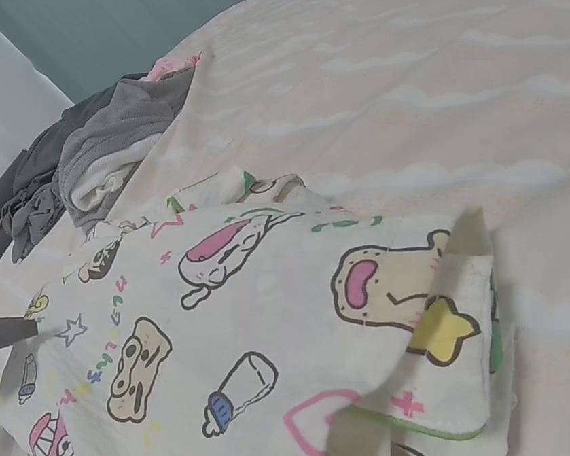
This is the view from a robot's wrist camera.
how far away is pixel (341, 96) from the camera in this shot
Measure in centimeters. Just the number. 29
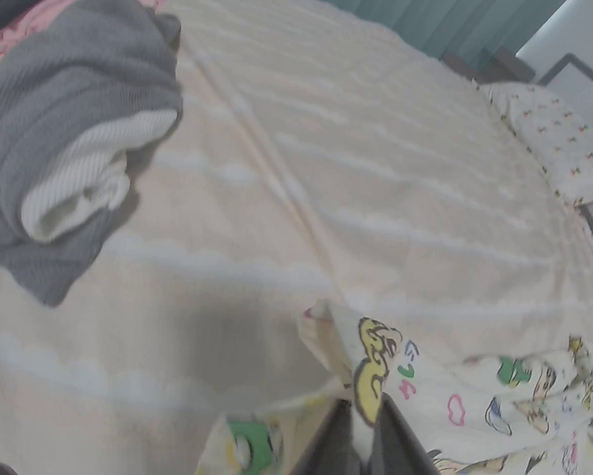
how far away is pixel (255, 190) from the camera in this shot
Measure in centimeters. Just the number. 20
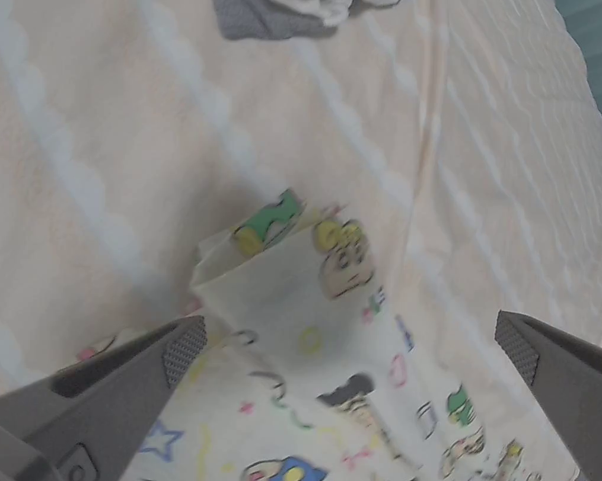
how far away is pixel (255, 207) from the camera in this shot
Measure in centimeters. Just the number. 17
